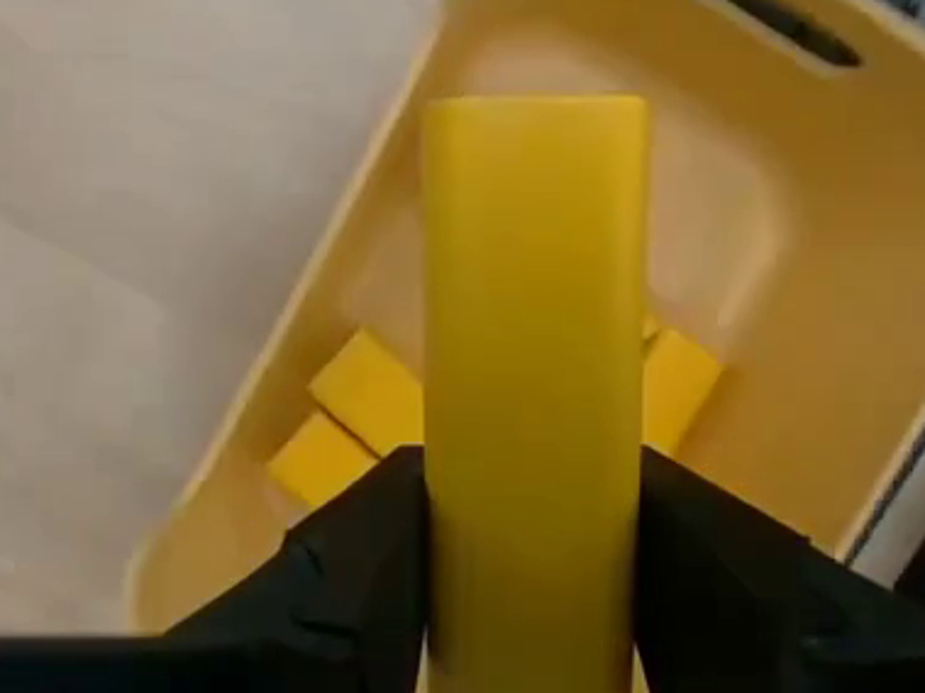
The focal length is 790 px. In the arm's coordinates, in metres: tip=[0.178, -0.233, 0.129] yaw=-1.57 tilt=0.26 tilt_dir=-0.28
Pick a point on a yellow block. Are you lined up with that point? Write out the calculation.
Yellow block: pixel (535, 384)
Spot straight below the gripper: (525, 474)
Offset right in the picture ~ -0.003 m
Offset up in the picture ~ 0.016 m
Picture right, in the arm's axes = (cos(yaw), sin(yaw)) = (cos(-1.57), sin(-1.57)) = (0.001, -1.000)
Picture up, in the arm's axes = (-sin(yaw), cos(yaw)) = (1.000, 0.001)
Move = offset right * picture right + offset up * picture up = -0.003 * (0.001, -1.000) + 0.016 * (1.000, 0.001) = (0.016, 0.003) m
Target = tip + move = (0.178, -0.233) + (0.016, 0.003) = (0.194, -0.230) m
Length of the move = sqrt(0.016**2 + 0.003**2) = 0.016 m
Lined up (within 0.02 m)? 0.016 < 0.02, so yes
